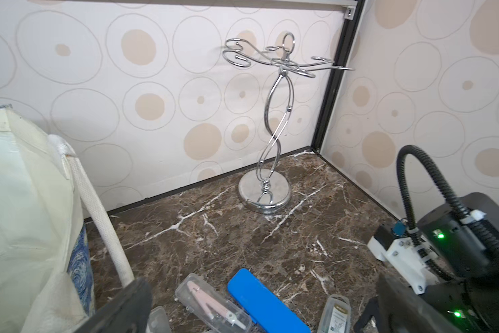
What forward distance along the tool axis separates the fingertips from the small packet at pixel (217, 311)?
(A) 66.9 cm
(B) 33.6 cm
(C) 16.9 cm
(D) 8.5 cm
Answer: (C)
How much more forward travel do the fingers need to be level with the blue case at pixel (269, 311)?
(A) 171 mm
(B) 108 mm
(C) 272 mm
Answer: (A)
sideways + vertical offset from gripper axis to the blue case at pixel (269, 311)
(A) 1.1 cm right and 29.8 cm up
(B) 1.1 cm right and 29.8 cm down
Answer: (B)
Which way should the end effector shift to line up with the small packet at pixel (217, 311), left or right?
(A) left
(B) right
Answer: (A)
